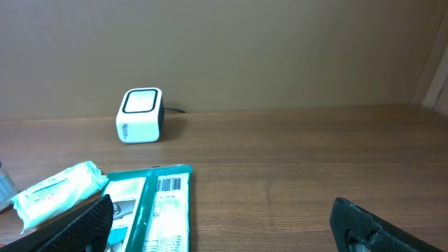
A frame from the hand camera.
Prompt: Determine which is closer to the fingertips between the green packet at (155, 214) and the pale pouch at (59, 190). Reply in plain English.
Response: The fingertips lie closer to one of the green packet at (155, 214) and the pale pouch at (59, 190): the green packet.

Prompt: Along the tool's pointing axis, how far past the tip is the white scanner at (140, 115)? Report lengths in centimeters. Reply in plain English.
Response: The axial distance from the jaws to the white scanner at (140, 115) is 37.2 cm.

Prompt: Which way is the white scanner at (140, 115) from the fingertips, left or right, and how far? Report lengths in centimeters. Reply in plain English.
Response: The lateral move that lines the hand up with the white scanner at (140, 115) is 17.5 cm left.

